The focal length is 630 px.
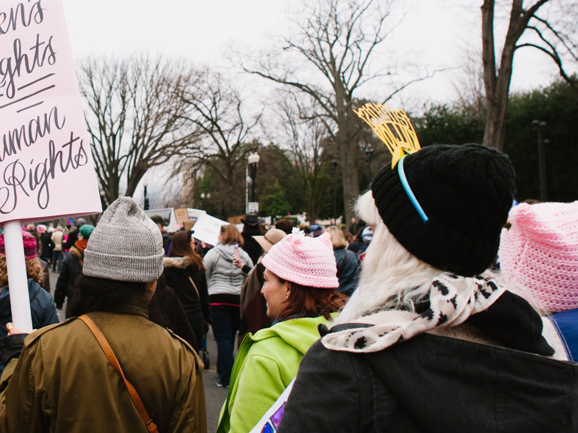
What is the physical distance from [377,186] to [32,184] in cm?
211

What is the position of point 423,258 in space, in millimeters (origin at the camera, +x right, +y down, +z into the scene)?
(278, 87, 1319)

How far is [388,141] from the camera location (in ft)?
5.14

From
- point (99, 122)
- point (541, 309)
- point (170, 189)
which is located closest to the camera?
point (541, 309)

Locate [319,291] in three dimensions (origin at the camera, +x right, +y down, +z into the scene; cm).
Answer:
(13, 34, 284)

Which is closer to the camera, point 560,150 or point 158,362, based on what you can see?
point 158,362

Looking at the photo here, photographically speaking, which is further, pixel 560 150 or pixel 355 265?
pixel 560 150

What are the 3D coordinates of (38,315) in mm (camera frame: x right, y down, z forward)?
(-1547, 613, 3935)

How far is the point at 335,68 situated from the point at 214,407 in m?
27.0

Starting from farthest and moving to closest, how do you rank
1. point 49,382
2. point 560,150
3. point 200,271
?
point 560,150 > point 200,271 > point 49,382

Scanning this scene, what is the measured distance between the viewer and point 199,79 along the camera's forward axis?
36.3 m

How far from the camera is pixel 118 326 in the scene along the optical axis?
7.60 ft

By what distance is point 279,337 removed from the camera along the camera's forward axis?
2.21m

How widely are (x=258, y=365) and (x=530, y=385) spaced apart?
111 cm

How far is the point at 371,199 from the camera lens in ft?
4.78

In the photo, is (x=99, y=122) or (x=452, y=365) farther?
(x=99, y=122)

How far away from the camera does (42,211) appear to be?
294 cm

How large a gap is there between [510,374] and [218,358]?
6.53 metres

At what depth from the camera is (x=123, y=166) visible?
36.9m

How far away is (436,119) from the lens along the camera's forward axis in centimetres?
2989

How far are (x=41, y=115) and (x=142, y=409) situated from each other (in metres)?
1.55

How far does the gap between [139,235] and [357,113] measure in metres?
1.11

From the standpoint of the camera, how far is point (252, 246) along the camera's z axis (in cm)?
930
